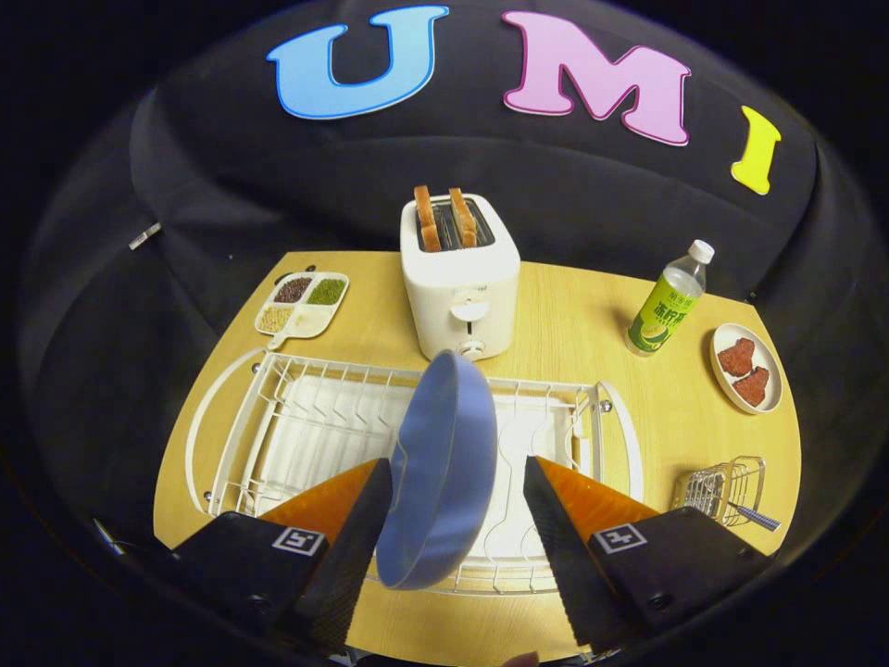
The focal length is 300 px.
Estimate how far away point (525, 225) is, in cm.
55.6
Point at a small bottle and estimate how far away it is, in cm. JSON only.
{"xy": [679, 288], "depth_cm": 30.5}
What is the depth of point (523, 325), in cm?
45.6
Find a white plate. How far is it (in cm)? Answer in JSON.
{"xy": [719, 341], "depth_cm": 41.3}
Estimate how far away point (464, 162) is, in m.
0.446
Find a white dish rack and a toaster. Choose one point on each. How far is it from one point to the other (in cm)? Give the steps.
White dish rack: pixel (320, 413), depth ~ 33.7 cm
Toaster: pixel (460, 279), depth ~ 28.7 cm
Offset in the image plane ~ 24.2 cm
Depth offset = 33.7 - 28.7 = 5.0 cm
Distance = sqrt(offset in the image plane**2 + depth offset**2) = sqrt(24.2**2 + 5.0**2) = 24.7 cm
